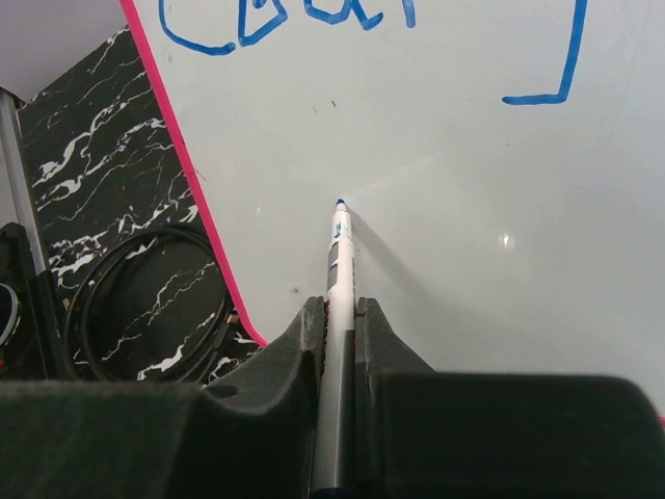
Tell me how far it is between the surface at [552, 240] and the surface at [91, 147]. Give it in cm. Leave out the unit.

43.6

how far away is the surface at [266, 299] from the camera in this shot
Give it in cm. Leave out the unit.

24.9

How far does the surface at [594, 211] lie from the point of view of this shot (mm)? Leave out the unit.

152

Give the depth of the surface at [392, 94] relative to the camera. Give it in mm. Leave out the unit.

160

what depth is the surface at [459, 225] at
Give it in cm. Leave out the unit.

17.7

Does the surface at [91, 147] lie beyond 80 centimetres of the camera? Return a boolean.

False

